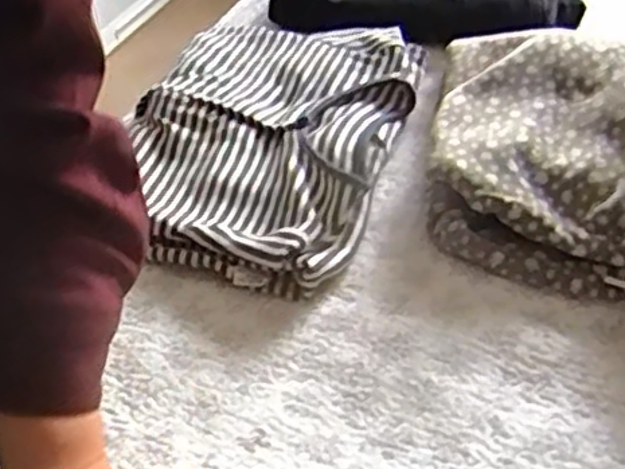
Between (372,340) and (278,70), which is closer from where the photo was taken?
(372,340)

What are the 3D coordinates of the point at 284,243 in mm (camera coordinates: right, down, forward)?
(-19, 6, 527)

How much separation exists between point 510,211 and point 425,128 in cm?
15.6

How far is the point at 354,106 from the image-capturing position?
64.4 centimetres

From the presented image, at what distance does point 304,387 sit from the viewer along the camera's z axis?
1.616 ft

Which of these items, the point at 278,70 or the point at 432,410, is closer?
the point at 432,410

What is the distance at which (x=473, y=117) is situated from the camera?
599 millimetres

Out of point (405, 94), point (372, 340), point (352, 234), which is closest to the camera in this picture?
point (372, 340)

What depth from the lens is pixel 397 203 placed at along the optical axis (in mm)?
615

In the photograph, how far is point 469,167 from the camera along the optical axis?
551mm

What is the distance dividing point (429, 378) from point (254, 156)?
223 mm

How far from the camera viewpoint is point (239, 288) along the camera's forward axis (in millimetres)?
548

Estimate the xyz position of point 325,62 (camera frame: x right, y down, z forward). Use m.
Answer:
(0.011, -0.148, 0.698)

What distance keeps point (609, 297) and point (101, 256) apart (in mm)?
348

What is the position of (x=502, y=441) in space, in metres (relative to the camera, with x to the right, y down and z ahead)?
(0.110, 0.121, 0.468)

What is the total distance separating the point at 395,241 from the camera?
58.5cm

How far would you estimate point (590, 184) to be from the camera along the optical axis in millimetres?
553

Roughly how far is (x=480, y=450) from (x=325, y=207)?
0.630 feet

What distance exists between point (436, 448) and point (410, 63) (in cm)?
36.2

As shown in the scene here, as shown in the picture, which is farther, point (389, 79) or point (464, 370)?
point (389, 79)

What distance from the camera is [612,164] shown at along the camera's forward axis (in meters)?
0.562

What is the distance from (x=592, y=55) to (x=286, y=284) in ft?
0.975

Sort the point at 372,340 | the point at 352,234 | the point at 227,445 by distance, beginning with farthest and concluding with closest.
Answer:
the point at 352,234
the point at 372,340
the point at 227,445
